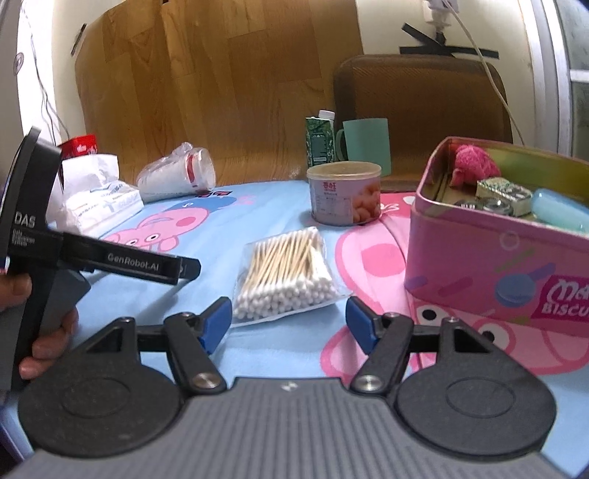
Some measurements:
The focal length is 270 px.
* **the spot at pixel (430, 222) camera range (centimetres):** 15
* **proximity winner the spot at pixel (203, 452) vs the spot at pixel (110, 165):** spot at pixel (203, 452)
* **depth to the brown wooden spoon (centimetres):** No brown wooden spoon in view.
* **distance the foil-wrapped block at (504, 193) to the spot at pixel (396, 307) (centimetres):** 23
